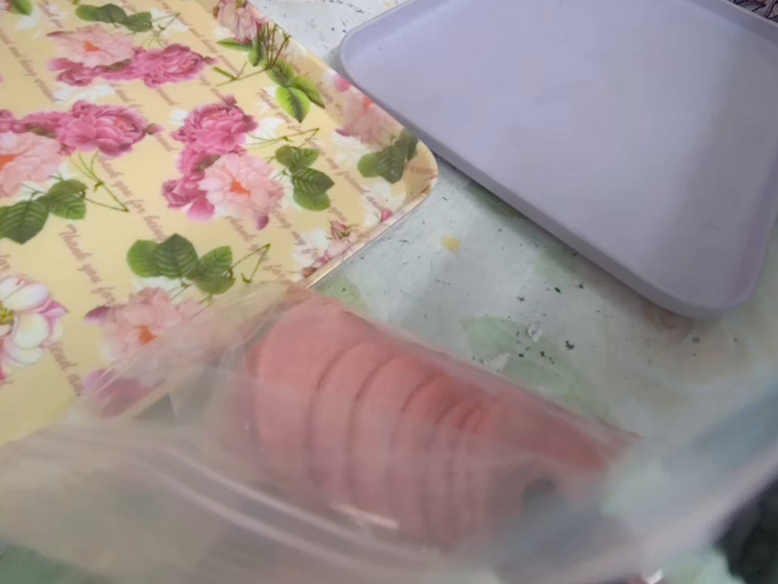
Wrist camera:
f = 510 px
Determine how far the end effector tips are from the floral tray at pixel (17, 140).
A. 200mm
B. 575mm
C. 340mm
D. 118mm

A

Lining up with the lilac tray at pixel (607, 95) — what's the left/right and up/down move for the gripper?
A. 119mm to the right / 15mm up
B. 119mm to the left / 15mm up

A

Please estimate how far the lilac tray at pixel (607, 95) lies ahead of the gripper tips along its pointing axis.
A. 454mm
B. 242mm

B

